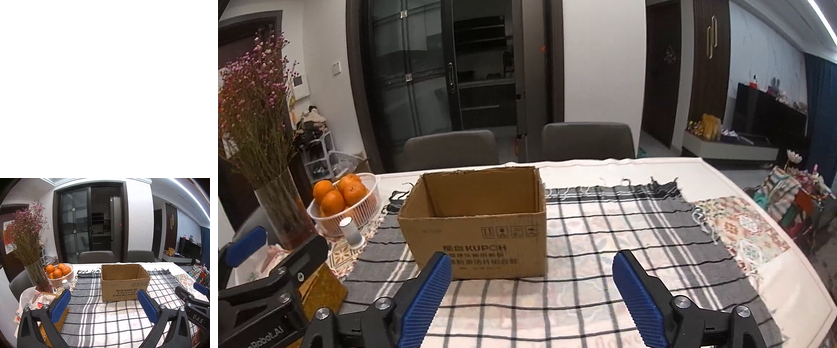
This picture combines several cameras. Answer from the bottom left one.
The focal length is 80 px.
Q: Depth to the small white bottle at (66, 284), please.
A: Approximately 44.5 cm.
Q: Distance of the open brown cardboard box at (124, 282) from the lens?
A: Close to 33.3 cm.
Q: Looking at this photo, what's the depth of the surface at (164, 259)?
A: Its depth is about 229.9 cm.
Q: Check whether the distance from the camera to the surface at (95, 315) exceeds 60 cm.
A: nope
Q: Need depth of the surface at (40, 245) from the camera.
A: It's about 135.5 cm away.
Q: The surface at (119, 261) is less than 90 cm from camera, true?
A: nope
